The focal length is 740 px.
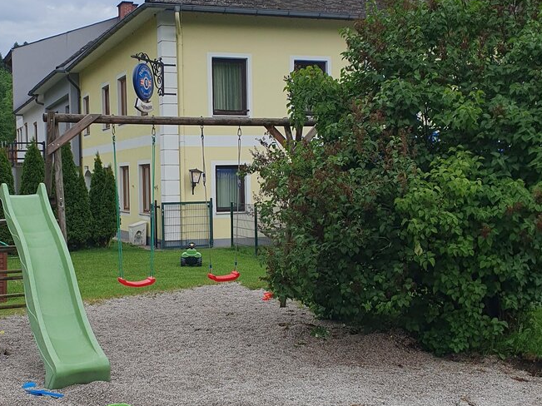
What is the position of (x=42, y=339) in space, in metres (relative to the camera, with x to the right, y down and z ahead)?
(-2.21, 1.33, 7.01)

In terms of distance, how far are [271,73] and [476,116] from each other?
1380 cm

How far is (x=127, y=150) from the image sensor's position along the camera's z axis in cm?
2283

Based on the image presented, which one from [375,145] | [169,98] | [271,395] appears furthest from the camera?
[169,98]

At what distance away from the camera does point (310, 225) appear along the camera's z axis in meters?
7.55

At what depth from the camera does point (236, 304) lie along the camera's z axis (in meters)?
11.3

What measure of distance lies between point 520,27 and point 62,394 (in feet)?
20.1

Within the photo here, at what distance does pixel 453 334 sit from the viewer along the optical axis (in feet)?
25.5

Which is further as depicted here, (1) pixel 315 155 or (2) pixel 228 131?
(2) pixel 228 131

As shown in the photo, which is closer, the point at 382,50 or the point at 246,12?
the point at 382,50

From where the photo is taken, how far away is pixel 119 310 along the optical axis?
1082 cm

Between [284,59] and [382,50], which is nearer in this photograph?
[382,50]

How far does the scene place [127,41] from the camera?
882 inches

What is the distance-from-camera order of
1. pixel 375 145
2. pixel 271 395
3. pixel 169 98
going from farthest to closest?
pixel 169 98 > pixel 375 145 > pixel 271 395

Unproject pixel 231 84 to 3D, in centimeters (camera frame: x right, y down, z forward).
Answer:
(-109, -330, 2042)

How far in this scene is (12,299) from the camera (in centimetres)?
1171

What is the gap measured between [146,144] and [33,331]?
14.0 metres

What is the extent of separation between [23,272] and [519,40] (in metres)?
5.70

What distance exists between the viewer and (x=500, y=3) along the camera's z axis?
8299 millimetres

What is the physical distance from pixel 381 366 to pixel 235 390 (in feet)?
5.56

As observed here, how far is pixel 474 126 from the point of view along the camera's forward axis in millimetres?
7313

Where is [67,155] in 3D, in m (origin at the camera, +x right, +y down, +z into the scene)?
(-5.41, -1.25, 19.24)

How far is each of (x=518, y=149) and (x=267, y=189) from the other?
2612 mm
